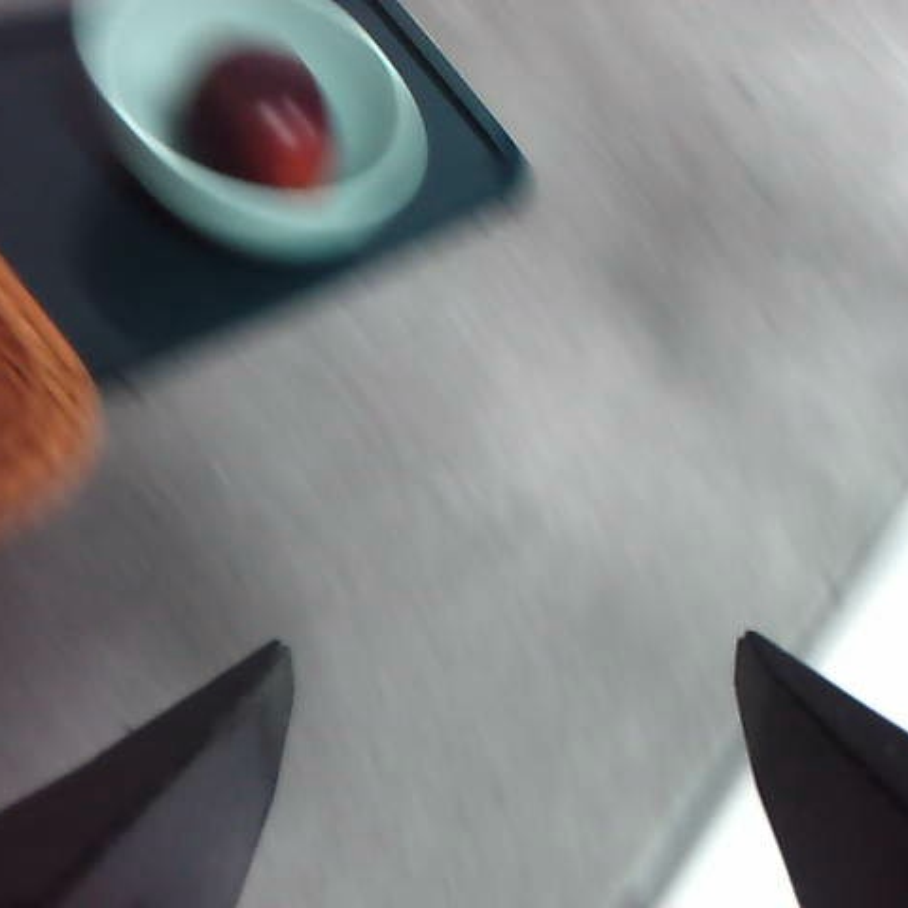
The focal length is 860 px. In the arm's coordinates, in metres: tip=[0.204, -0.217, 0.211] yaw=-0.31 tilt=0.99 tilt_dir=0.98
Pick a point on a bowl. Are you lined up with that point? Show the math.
Bowl: at (148, 52)
Where the gripper would land if it went straight down: (282, 856)
Error right in the picture ≈ -0.105 m
Error up in the picture ≈ 0.284 m
Picture right, in the arm's axes = (cos(yaw), sin(yaw)) = (cos(-0.31), sin(-0.31)) = (0.952, -0.305)
Picture up, in the arm's axes = (-sin(yaw), cos(yaw)) = (0.305, 0.952)
Move = error right × picture right + error up × picture up = -0.105 × (0.952, -0.305) + 0.284 × (0.305, 0.952) = (-0.013, 0.302) m
Target = tip + move = (0.204, -0.217) + (-0.013, 0.302) = (0.191, 0.085) m
Distance to move = √((-0.013)² + 0.302²) = 0.302 m
Lined up (within 0.02 m)? 0.302 ≥ 0.02, so no
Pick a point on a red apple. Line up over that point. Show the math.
Red apple: at (258, 127)
Where the gripper would land if it went straight down: (282, 856)
Error right in the picture ≈ -0.056 m
Error up in the picture ≈ 0.238 m
Picture right, in the arm's axes = (cos(yaw), sin(yaw)) = (cos(-0.31), sin(-0.31)) = (0.952, -0.305)
Picture up, in the arm's axes = (-sin(yaw), cos(yaw)) = (0.305, 0.952)
Move = error right × picture right + error up × picture up = -0.056 × (0.952, -0.305) + 0.238 × (0.305, 0.952) = (0.019, 0.244) m
Target = tip + move = (0.204, -0.217) + (0.019, 0.244) = (0.223, 0.027) m
Distance to move = √(0.019² + 0.244²) = 0.245 m
Lined up already (within 0.02 m)? 0.245 ≥ 0.02, so no
